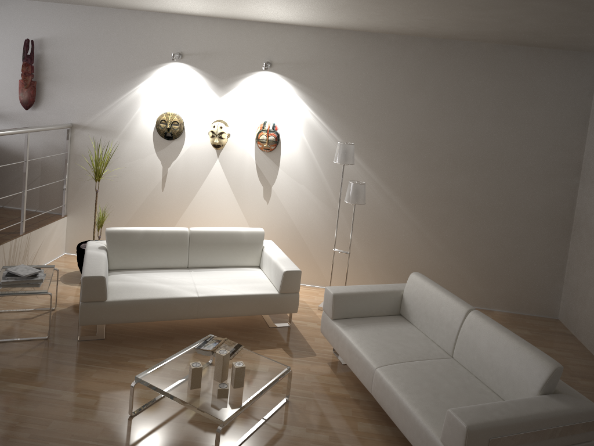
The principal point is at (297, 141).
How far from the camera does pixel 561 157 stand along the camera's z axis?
5253 mm

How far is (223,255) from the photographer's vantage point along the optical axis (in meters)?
4.78

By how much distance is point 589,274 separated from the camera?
487cm

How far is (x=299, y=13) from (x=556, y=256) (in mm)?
3672

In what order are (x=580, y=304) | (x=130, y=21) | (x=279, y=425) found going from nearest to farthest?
(x=279, y=425)
(x=580, y=304)
(x=130, y=21)

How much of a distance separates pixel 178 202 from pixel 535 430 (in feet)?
13.3

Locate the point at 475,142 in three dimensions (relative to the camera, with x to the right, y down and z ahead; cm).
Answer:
(187, 1, 531)

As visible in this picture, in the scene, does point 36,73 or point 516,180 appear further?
point 36,73

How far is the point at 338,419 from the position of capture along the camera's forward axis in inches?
131

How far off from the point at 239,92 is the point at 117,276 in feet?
7.31

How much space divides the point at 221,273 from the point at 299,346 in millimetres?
954

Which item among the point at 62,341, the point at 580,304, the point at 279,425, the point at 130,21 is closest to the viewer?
the point at 279,425

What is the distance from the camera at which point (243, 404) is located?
299 centimetres

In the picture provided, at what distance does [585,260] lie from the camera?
4969 mm

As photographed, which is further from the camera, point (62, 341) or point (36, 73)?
point (36, 73)

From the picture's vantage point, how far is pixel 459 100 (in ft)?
17.4

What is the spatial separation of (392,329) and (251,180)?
2333 millimetres

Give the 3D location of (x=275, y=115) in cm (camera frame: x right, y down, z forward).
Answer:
(-23, -28, 547)

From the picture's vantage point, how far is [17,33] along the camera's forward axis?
5.64 metres

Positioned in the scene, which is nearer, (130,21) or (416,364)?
(416,364)

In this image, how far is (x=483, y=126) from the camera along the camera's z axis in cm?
529

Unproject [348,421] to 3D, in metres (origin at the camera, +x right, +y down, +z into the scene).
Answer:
(0.34, 1.83, 3.33)

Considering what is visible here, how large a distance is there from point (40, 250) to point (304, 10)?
3677 millimetres
